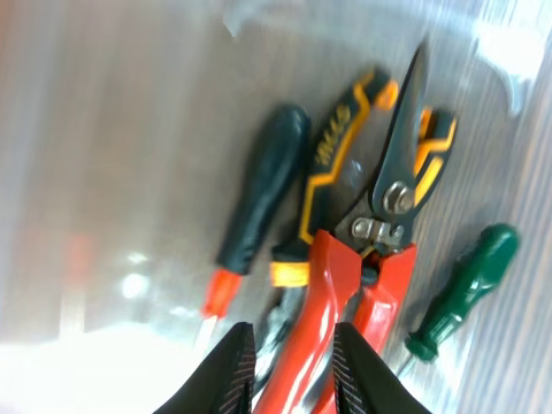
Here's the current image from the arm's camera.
Which is farther out, the surface at column 353, row 275 or the surface at column 211, row 91?

surface at column 211, row 91

I need the actual distance from the surface at column 507, row 331 to the surface at column 306, row 204, not the on-screen one. (Unit: cm) Digits only.

12.5

Compare the depth of the surface at column 507, row 331 and the surface at column 326, row 176; which is closer to the camera?

surface at column 326, row 176

Range to the surface at column 306, row 204 in cm? Digits only.

15.7

depth of the surface at column 334, row 154
(Unit: cm) Digits only.

15.3

the depth at the surface at column 123, row 285 in cm? Digits only.

17.2

